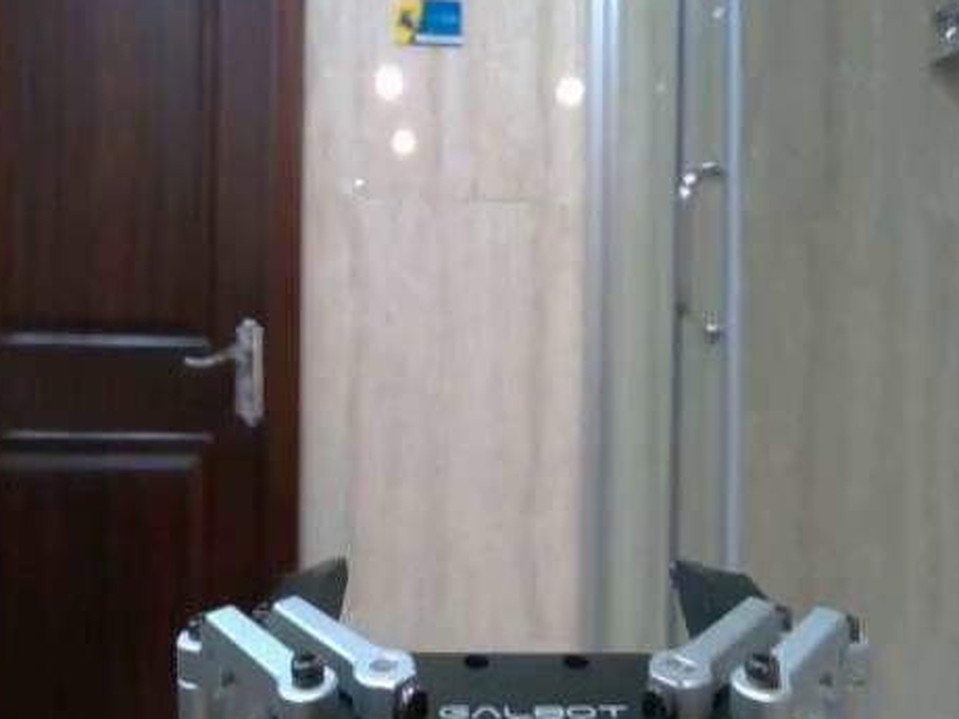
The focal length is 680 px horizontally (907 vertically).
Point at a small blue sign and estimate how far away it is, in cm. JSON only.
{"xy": [424, 19], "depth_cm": 120.7}
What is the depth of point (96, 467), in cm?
125.7
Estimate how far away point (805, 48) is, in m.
1.255
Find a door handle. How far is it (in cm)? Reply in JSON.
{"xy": [244, 353], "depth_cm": 126.4}
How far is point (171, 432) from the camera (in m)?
1.266
